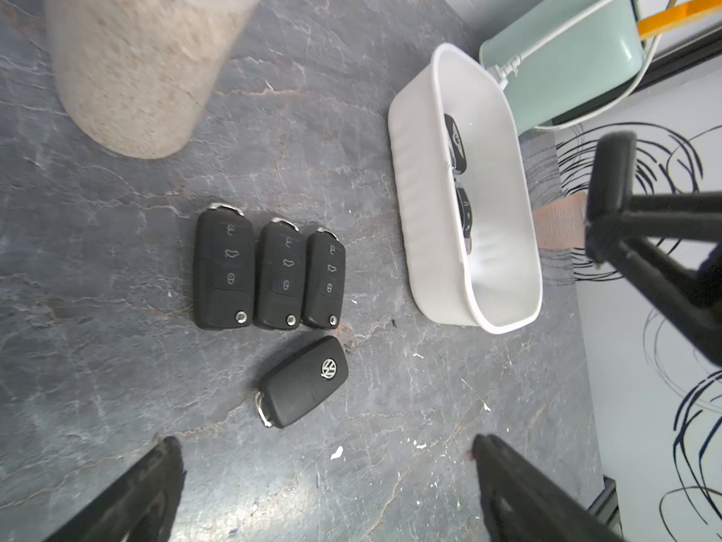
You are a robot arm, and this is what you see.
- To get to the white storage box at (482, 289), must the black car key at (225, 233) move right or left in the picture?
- right
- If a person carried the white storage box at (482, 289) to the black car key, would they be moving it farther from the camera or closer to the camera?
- closer
